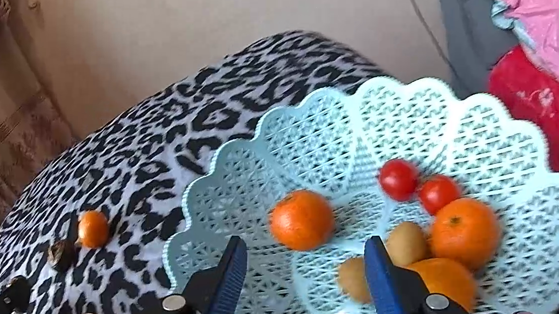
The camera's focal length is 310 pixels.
The tan round fruit at <351, 280> lies at roughly 0.148 m from the camera.
The orange at <301, 219> lies at roughly 0.176 m from the camera.
For the orange at <301, 219>, the width is 0.038 m.
Measured point to point, the orange at <301, 219> and the tan round fruit at <351, 280> are 0.047 m apart.
